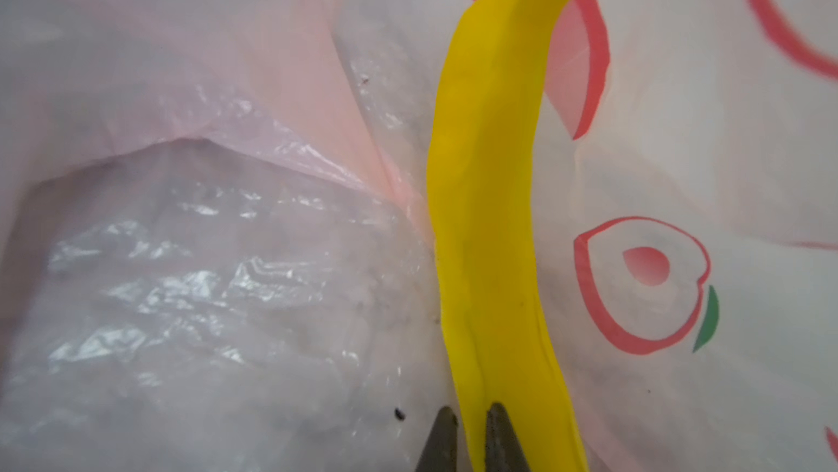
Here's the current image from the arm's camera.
The Euclidean distance from the gripper fingertips to the plastic bag at column 120, row 11 is 16 centimeters.
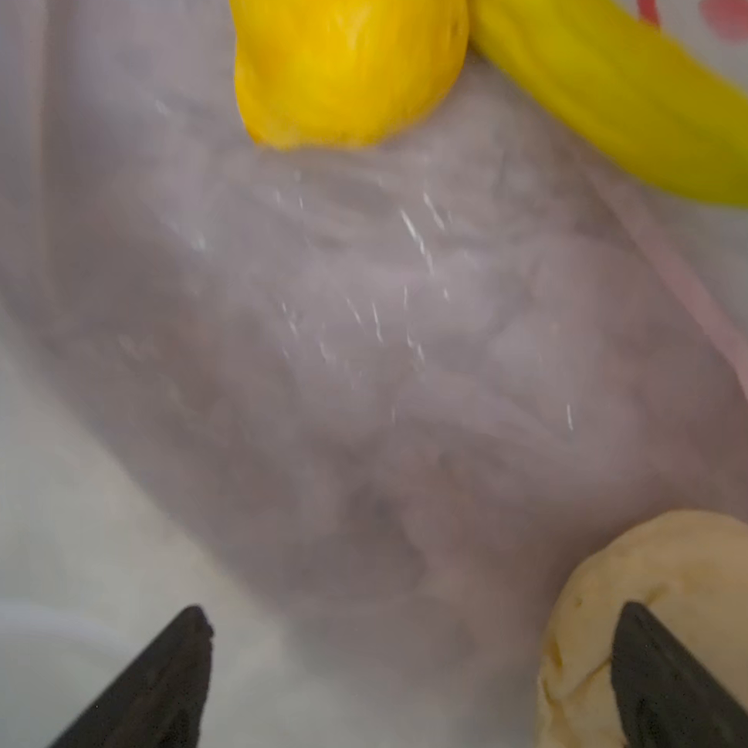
The Euclidean distance from the gripper fingertips to the banana at column 669, row 120 is 12 centimeters.
